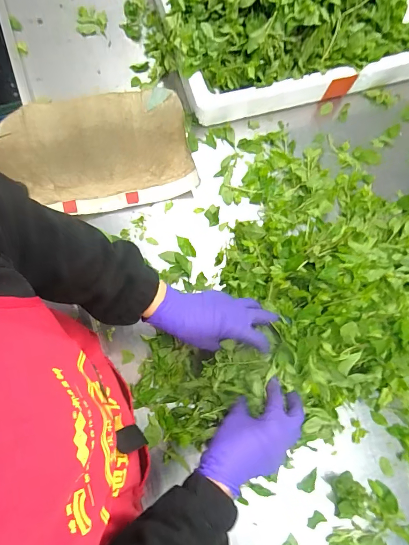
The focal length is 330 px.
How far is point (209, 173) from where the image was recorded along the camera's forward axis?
667mm

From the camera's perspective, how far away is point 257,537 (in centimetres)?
46.8

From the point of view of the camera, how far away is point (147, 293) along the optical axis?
0.390 m

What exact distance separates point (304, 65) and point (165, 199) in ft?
1.191

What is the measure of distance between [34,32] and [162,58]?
12.00 inches

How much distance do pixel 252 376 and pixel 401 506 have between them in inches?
12.44

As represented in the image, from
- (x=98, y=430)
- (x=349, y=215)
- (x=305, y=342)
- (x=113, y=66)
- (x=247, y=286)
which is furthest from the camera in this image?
(x=113, y=66)

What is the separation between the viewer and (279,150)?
692mm

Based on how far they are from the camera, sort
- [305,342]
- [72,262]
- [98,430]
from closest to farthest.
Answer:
1. [98,430]
2. [72,262]
3. [305,342]

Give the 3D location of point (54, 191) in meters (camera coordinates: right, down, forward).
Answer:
(-0.278, -0.140, 0.593)

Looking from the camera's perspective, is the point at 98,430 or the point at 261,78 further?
the point at 261,78

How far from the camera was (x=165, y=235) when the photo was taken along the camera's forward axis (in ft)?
2.006

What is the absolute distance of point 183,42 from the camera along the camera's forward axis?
0.647 metres

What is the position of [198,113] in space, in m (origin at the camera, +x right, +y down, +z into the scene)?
(-0.021, -0.286, 0.660)

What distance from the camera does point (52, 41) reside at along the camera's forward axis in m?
0.738

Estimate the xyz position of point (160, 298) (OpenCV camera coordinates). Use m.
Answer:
(-0.061, 0.038, 0.421)

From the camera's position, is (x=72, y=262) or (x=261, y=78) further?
(x=261, y=78)

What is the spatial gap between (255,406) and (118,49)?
74.9 centimetres

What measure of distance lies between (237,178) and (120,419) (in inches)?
18.76

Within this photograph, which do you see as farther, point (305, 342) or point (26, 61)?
point (26, 61)

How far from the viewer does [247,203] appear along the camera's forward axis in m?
0.657

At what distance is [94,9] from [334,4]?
0.476 m

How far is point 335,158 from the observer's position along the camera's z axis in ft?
2.314
